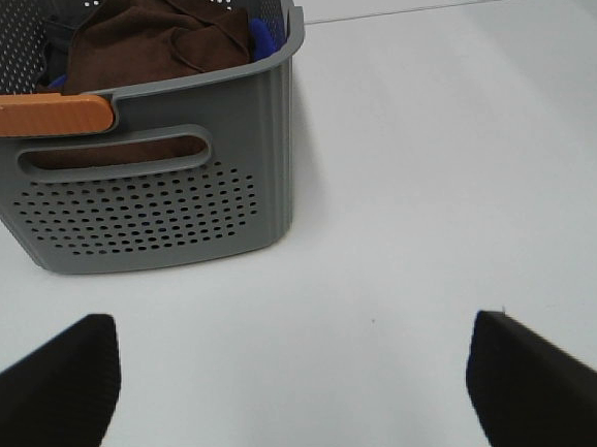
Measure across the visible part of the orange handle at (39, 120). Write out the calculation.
Real span ≈ 2.4 cm
Edge pixels: (38, 93), (40, 136)
Span in pixels = √((40 - 38)² + (136 - 93)²) = 43 px
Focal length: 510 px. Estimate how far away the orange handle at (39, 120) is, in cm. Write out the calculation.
Depth = focal length × real span / span in pixels = 510 × 2.4 / 43 = 28.5 cm
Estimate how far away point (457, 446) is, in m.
0.339
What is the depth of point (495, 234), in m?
0.453
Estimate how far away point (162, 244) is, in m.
0.408
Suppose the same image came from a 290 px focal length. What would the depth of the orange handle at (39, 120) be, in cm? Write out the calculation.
Depth = focal length × real span / span in pixels = 290 × 2.4 / 43 = 16.2 cm
